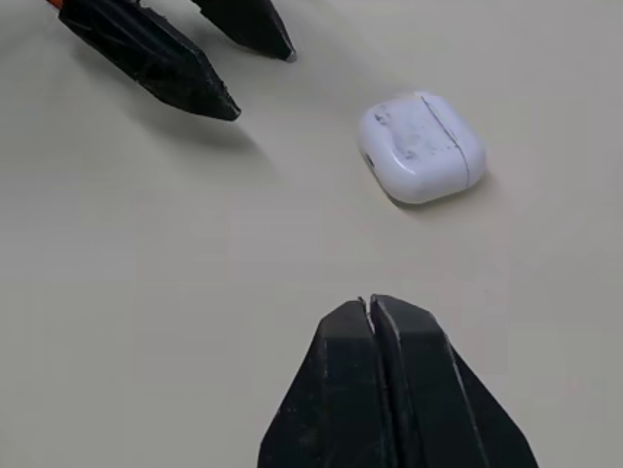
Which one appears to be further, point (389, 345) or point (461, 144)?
point (461, 144)

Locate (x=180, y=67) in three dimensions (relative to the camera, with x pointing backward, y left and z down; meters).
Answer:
(-0.238, 0.053, -0.068)

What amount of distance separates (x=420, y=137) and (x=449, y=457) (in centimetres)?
19.3

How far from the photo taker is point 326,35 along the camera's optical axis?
0.31 meters

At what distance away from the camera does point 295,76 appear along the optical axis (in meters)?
0.29

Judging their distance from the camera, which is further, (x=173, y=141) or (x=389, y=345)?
(x=173, y=141)

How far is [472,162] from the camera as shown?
0.762 ft

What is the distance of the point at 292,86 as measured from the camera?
11.27 inches

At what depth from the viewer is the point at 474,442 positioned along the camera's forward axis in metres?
0.06

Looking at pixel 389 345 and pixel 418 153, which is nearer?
pixel 389 345

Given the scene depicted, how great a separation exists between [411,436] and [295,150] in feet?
0.68

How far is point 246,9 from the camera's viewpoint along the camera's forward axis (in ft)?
0.96

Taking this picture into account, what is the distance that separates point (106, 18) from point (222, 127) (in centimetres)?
6.6

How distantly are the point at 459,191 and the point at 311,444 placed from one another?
188 millimetres

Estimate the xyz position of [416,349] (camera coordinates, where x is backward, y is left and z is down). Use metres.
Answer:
(-0.073, -0.014, 0.015)

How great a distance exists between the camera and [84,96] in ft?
0.92

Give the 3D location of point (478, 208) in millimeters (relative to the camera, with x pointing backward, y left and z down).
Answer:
(-234, -69, -10)

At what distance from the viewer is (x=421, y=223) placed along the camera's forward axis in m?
0.23

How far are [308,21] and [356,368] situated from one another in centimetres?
28.6

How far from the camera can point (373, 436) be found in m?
0.06
